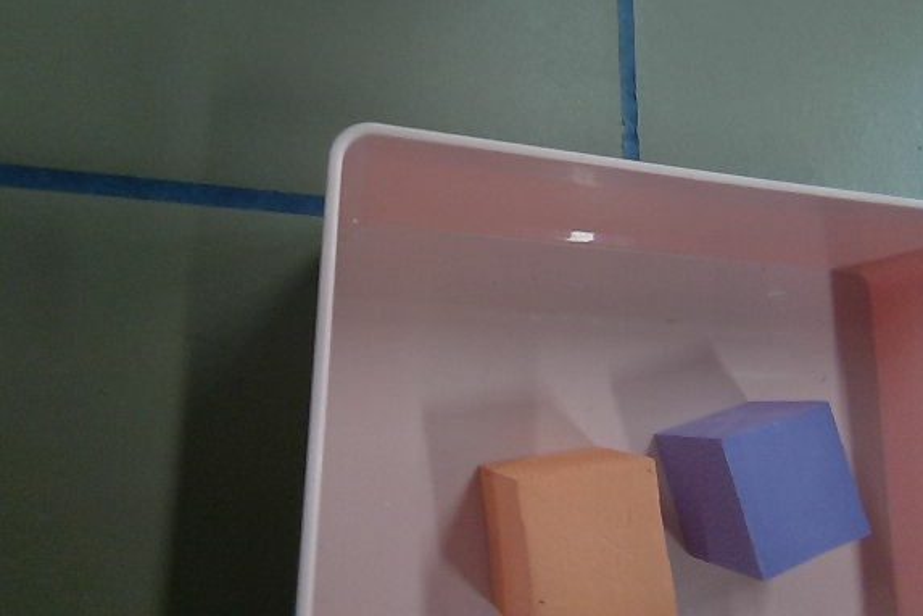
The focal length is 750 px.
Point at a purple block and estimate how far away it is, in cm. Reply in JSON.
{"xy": [761, 482], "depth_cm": 32.2}
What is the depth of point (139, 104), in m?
0.34
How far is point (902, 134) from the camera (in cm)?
48.0
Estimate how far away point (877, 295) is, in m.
0.44
